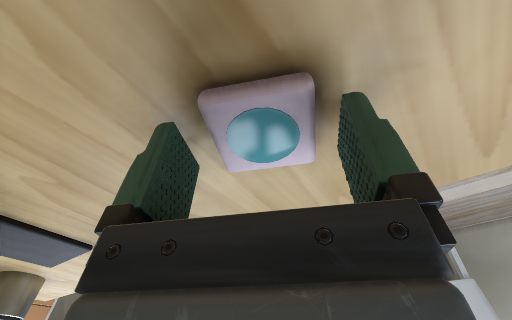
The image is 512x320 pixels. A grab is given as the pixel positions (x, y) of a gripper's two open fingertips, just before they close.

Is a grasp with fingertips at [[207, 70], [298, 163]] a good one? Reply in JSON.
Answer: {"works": true}

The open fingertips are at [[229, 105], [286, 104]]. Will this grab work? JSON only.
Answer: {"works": false, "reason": "too_narrow"}

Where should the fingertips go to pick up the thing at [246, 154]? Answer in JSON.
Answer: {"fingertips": [[197, 134], [333, 113]]}

